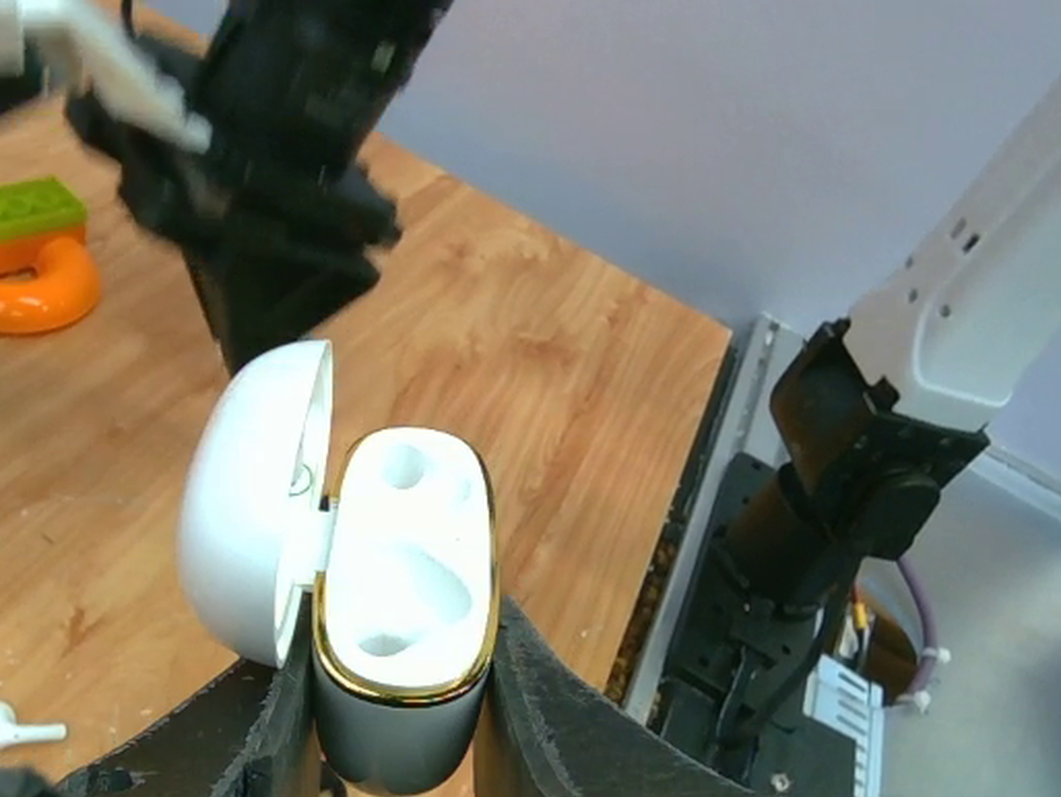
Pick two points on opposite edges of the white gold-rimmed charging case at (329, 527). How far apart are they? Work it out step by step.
True span ~ 4.7 cm
Edge pixels: (216, 403), (480, 693)
Span in pixels = sqrt((480 - 216)**2 + (693 - 403)**2) = 392 px
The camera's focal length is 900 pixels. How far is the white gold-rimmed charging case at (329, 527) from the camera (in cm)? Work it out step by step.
Distance = focal length * true span / span in pixels = 900 * 4.7 / 392 = 10.8 cm
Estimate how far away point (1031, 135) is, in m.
0.327
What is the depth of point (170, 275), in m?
0.517
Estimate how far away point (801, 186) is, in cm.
65.9
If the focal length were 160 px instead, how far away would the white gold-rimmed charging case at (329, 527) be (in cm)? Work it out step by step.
Distance = focal length * true span / span in pixels = 160 * 4.7 / 392 = 1.9 cm
